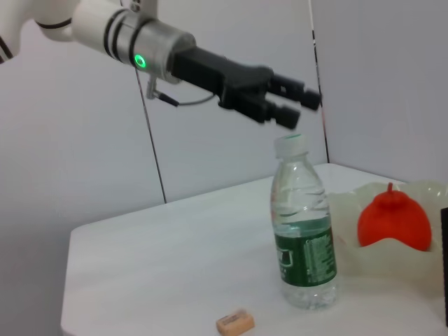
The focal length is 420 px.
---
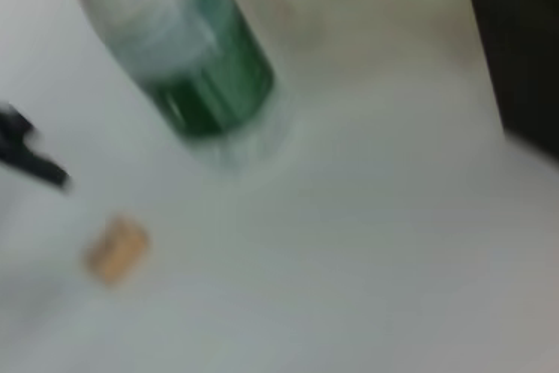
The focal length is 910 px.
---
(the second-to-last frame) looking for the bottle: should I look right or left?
right
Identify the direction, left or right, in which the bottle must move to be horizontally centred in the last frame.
right
